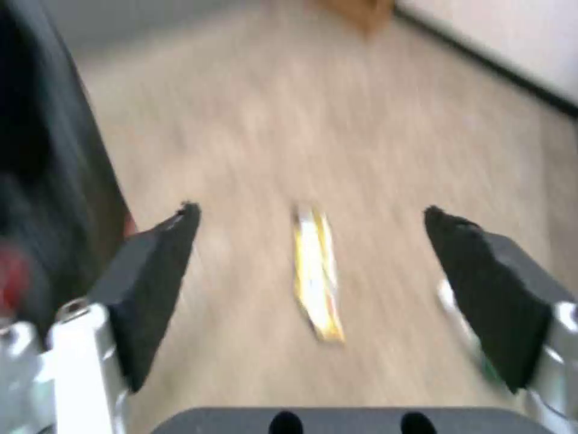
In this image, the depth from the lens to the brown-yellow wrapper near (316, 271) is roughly 54.6 cm.
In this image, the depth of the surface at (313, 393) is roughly 44.3 cm.
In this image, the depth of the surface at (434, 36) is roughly 131.2 cm.
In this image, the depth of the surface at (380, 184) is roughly 72.1 cm.
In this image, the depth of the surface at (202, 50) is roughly 84.9 cm.
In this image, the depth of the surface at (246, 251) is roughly 54.3 cm.
